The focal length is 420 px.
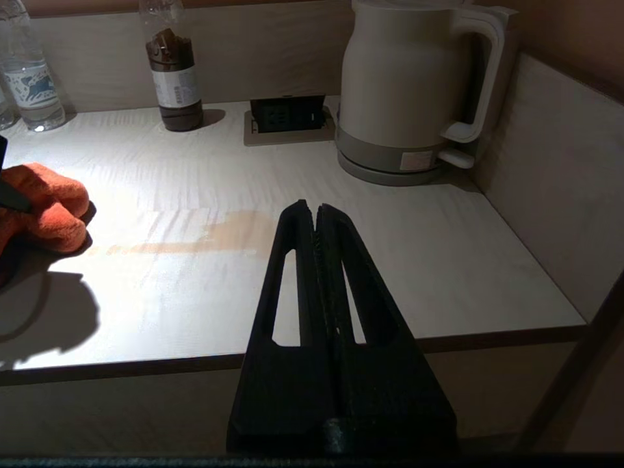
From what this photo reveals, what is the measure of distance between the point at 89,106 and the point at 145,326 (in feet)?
1.707

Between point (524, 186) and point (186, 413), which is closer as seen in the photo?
point (186, 413)

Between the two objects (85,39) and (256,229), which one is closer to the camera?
(256,229)

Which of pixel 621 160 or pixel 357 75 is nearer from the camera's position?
pixel 621 160

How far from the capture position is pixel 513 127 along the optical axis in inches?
16.17

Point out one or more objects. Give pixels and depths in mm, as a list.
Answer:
- kettle (405, 84): 426 mm
- orange cloth (13, 227): 362 mm

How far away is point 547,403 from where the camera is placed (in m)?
0.399

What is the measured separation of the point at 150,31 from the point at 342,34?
0.966ft

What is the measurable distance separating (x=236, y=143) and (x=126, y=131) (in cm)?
18.5

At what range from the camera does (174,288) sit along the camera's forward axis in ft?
1.191

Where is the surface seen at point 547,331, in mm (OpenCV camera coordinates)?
(183, 76, 339)

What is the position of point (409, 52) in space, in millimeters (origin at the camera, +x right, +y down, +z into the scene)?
(93, -174, 411)

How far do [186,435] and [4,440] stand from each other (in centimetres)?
15.3

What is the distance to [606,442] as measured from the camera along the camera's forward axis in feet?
1.171

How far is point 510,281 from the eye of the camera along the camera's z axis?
1.231 feet

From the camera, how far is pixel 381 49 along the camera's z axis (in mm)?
420

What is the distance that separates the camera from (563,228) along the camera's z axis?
0.364 m

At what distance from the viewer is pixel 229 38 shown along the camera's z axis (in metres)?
0.651
